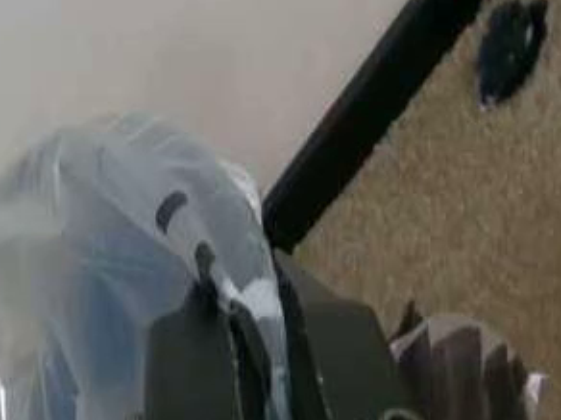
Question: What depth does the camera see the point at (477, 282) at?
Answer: Approx. 43.0 cm.

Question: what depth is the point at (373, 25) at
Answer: Approx. 47.2 cm.

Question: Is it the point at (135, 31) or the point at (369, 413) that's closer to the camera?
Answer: The point at (369, 413).

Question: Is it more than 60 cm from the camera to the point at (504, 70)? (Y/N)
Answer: N.

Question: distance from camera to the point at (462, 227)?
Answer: Approx. 44.8 cm.

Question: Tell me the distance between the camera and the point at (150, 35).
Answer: Approx. 41.4 cm.

